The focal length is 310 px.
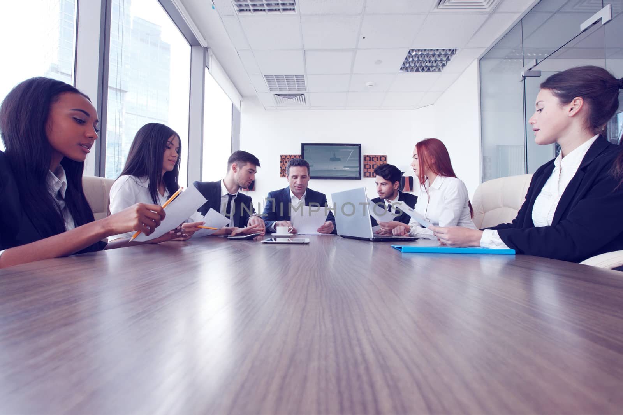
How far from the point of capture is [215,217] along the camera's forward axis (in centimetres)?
145

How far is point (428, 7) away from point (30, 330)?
3.52 meters

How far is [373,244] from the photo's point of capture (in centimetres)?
130

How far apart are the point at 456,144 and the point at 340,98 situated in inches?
76.4

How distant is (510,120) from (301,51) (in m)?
2.45

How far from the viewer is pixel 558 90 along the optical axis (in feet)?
4.27

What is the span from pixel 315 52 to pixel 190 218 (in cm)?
275

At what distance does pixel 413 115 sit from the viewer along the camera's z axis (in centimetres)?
554

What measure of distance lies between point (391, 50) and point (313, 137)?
2265mm

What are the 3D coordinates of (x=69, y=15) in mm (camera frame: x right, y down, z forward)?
(-1514, -1204, 1910)

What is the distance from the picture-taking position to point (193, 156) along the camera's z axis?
11.9ft

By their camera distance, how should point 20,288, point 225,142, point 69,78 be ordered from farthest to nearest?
1. point 225,142
2. point 69,78
3. point 20,288

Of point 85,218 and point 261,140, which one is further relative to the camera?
point 261,140

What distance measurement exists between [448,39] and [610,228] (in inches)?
124

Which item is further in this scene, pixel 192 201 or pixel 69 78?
pixel 69 78

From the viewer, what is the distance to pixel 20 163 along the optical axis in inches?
38.3

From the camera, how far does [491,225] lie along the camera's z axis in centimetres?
219

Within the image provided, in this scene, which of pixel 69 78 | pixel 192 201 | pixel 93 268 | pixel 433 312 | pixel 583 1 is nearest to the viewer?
pixel 433 312

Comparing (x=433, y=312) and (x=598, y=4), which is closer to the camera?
(x=433, y=312)

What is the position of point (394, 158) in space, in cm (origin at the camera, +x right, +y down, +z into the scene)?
(151, -89, 557)

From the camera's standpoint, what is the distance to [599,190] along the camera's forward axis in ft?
3.40

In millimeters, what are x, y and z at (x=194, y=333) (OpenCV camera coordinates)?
(-98, 106, 256)

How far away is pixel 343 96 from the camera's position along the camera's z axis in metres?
4.95
